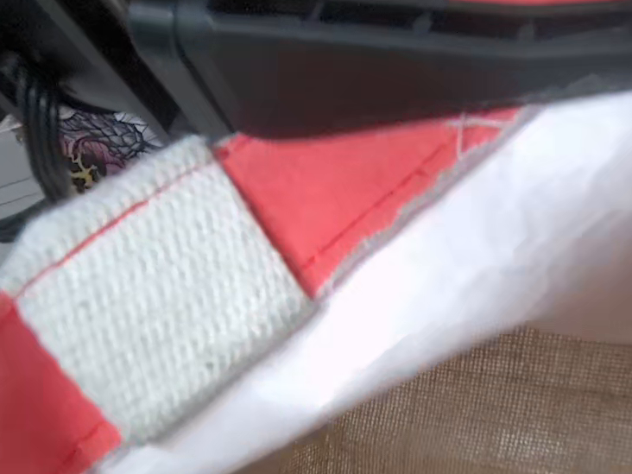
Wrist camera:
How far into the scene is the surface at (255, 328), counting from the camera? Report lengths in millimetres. The surface at (255, 328) sits about 98 millimetres away.
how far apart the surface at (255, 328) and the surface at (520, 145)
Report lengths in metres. That's roughly 0.050 metres.
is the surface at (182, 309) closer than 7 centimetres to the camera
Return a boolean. false
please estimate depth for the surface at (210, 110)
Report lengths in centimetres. Roughly 9.8 centimetres from the viewpoint.
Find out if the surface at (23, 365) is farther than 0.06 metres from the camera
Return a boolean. true
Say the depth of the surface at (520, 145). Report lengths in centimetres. Somewhere near 8.7 centimetres.
